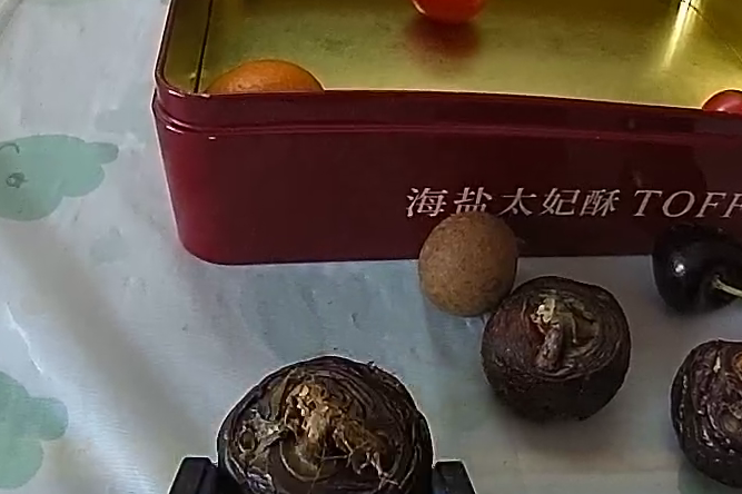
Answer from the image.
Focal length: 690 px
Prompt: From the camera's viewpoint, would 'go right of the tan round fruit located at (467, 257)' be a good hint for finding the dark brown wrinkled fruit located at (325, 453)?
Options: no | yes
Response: no

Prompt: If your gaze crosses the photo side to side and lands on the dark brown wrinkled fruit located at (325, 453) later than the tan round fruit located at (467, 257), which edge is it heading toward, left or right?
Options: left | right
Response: left

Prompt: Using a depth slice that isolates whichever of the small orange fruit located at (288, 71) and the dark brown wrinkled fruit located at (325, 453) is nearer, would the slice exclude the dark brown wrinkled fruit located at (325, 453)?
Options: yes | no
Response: no

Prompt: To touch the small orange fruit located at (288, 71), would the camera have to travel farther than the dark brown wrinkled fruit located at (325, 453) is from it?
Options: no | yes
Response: yes

